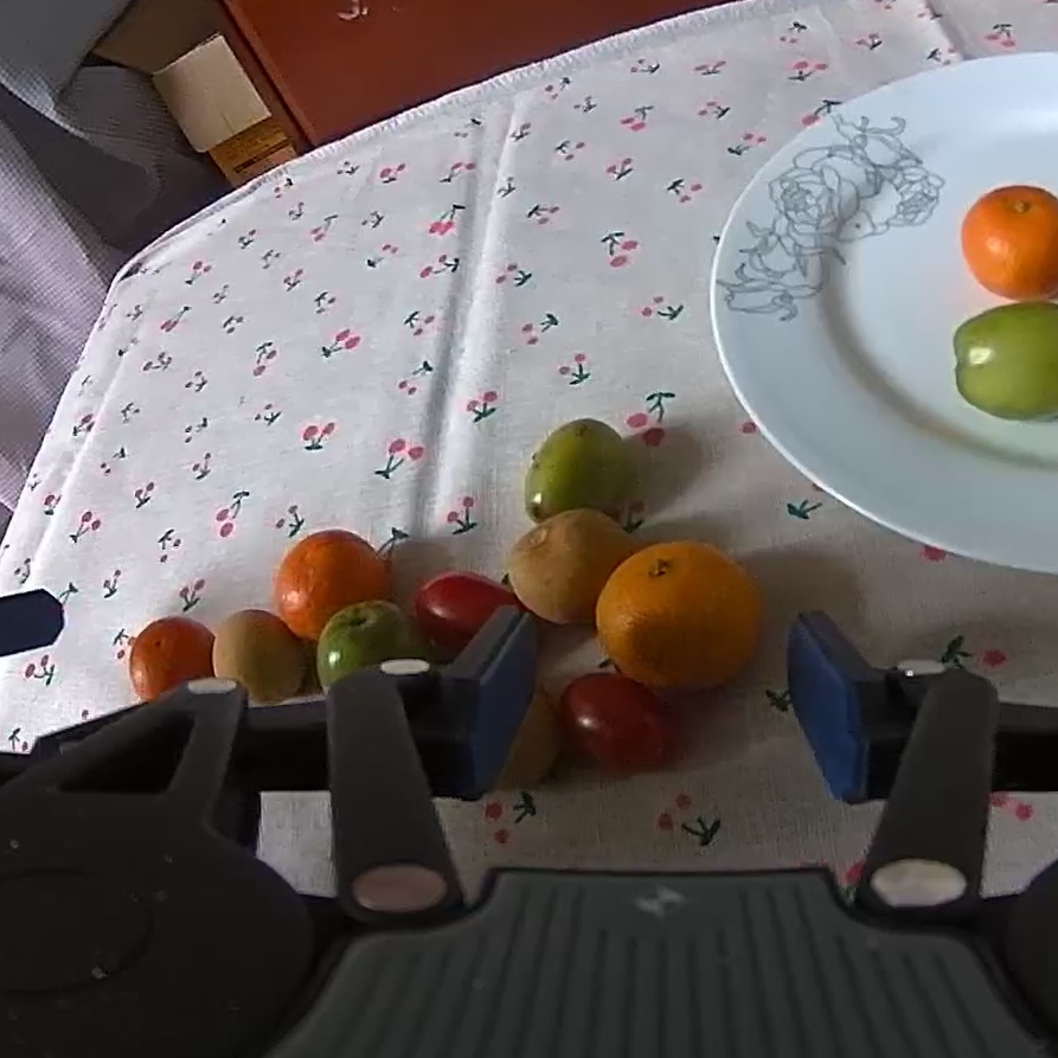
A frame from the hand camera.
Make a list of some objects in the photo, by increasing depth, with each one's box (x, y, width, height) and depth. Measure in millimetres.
1. red tomato: [559, 673, 116, 99], 172 mm
2. brown round fruit: [493, 688, 69, 102], 173 mm
3. orange fruit: [596, 541, 165, 149], 173 mm
4. green fruit: [316, 601, 115, 89], 190 mm
5. brown round fruit: [507, 509, 129, 115], 194 mm
6. red tomato: [413, 571, 107, 84], 201 mm
7. brown round fruit: [212, 609, 101, 95], 209 mm
8. orange fruit: [272, 530, 118, 111], 214 mm
9. orange fruit: [127, 616, 86, 84], 215 mm
10. green fruit: [525, 419, 109, 102], 216 mm

